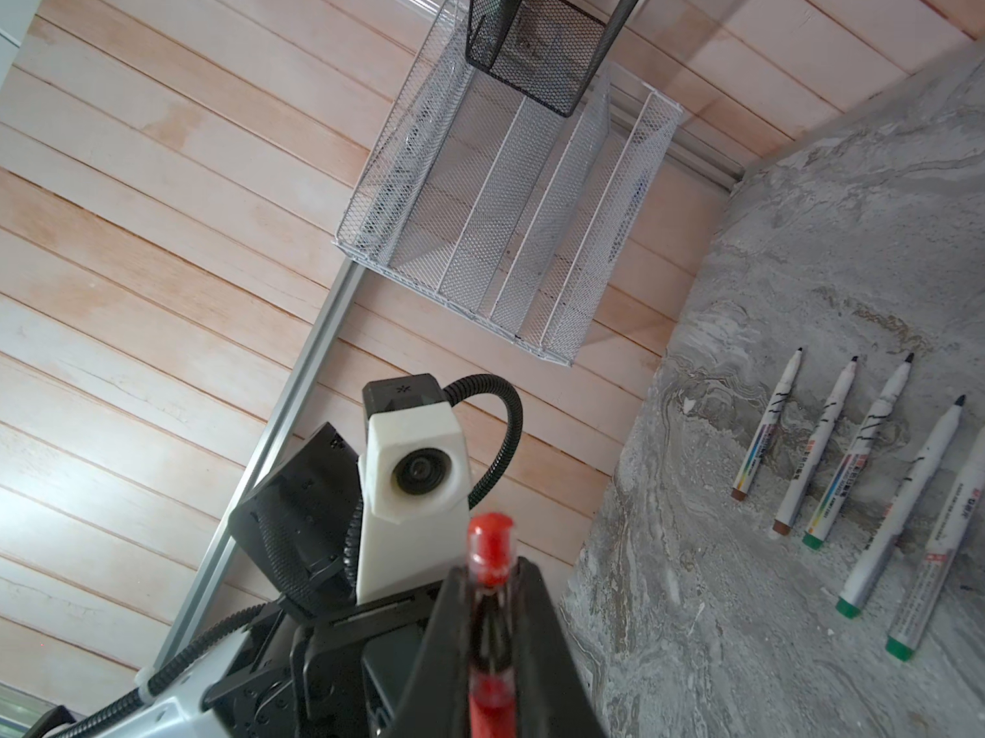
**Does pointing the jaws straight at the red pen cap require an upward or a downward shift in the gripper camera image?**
Up

